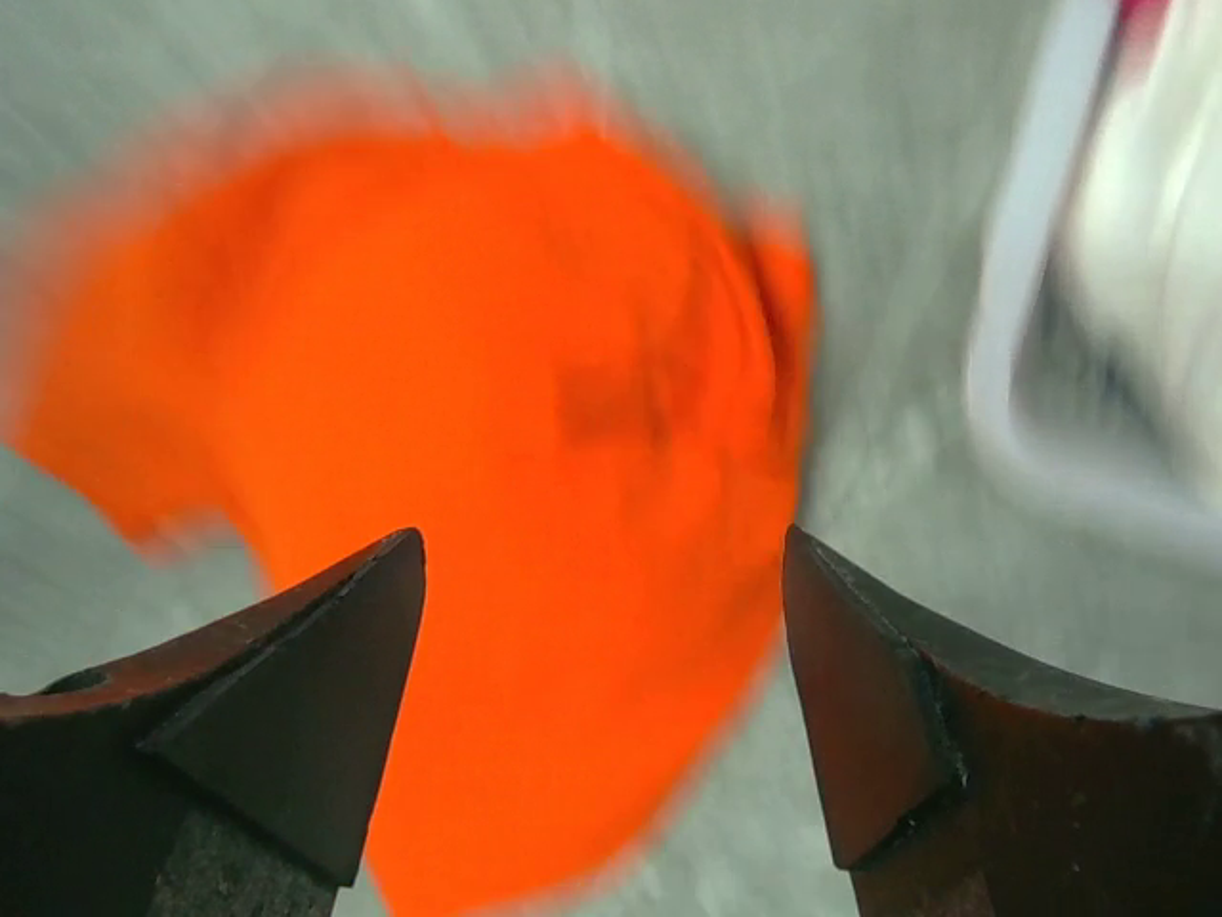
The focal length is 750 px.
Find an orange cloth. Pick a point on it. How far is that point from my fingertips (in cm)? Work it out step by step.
Where the fingertips would meet: pixel (599, 548), depth ≈ 14.9 cm
Orange cloth: pixel (506, 344), depth ≈ 35.7 cm
Forward = object depth − fingertip depth = 35.7 − 14.9 = 20.8 cm
Right of the fingertips ≈ -5.1 cm
Down from the fingertips ≈ -7.1 cm
Total distance = √(forward² + right² + down²) = √(20.8² + (-5.1)² + (-7.1)²) = 22.6 cm
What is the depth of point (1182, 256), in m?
0.236
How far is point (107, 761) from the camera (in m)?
0.060
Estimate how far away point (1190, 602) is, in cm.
30.9
